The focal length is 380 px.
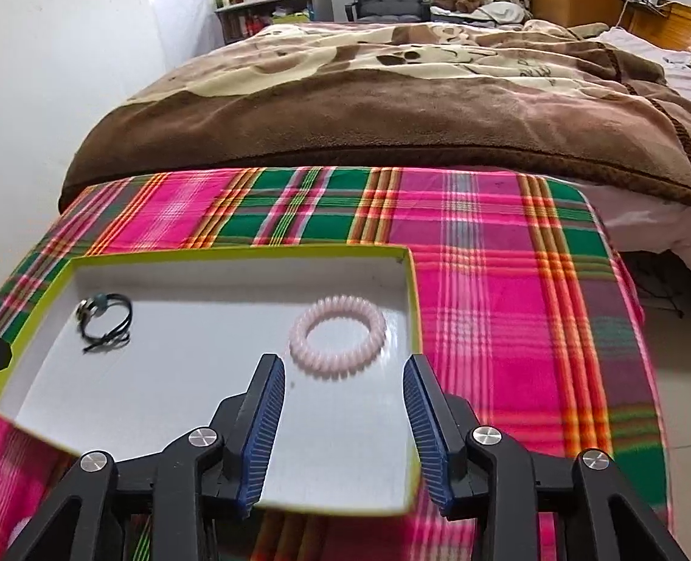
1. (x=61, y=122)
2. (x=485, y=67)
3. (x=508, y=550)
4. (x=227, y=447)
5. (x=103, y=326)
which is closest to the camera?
(x=508, y=550)

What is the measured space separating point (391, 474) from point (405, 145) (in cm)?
54.6

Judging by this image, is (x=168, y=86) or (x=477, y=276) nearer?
(x=477, y=276)

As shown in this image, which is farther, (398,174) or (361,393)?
(398,174)

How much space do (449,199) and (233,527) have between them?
284mm

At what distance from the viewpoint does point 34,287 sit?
0.942 ft

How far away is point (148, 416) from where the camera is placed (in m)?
0.187

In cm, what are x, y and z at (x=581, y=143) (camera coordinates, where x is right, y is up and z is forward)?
(42.9, 24.5, 54.9)

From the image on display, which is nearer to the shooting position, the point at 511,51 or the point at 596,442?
the point at 596,442

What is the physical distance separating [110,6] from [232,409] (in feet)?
6.789

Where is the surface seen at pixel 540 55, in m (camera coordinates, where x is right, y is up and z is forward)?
(0.568, 0.647, 0.832)

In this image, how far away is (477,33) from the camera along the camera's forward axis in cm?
103.3

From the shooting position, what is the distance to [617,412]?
0.157 m

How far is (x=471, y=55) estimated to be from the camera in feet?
2.789

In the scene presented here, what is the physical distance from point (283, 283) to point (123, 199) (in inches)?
10.96

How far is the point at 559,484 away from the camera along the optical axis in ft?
0.210

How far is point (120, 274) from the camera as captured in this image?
258mm

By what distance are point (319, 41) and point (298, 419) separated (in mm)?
1277

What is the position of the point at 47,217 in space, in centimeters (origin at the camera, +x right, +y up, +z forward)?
(-123.6, 25.2, 117.3)

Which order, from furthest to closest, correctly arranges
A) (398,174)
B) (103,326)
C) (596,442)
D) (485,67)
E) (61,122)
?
(61,122)
(485,67)
(398,174)
(103,326)
(596,442)

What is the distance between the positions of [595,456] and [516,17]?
263.1 cm

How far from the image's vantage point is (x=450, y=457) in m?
0.072

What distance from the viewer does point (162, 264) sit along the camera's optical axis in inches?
9.82
